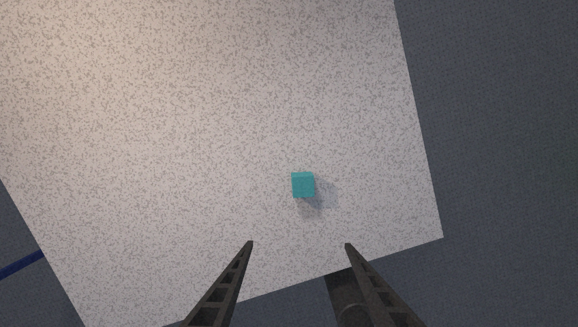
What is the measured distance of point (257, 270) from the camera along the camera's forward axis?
0.485m

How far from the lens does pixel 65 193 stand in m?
0.439

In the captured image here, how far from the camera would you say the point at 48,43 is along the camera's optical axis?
1.291 ft

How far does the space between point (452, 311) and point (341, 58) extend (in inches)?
81.25

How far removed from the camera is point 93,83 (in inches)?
16.05

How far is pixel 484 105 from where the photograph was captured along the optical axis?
135.4cm

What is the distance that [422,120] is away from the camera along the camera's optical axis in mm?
1355

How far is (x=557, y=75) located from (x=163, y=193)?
7.200 feet

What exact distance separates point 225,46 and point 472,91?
157.0 centimetres

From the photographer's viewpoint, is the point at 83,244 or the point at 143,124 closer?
the point at 143,124

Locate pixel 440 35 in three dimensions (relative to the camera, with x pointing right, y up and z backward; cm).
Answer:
(89.0, 75.4, -127.5)

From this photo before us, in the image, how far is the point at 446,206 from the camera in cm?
145.6

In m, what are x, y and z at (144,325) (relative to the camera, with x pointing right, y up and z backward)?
(-0.329, -0.369, -0.496)

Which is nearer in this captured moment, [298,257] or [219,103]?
[219,103]

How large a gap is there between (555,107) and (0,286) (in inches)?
147.99

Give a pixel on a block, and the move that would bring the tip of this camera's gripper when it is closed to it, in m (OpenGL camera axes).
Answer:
(302, 184), offset (0.019, 0.023, -0.240)

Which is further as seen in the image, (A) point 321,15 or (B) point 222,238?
(B) point 222,238

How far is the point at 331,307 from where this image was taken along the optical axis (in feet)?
5.085
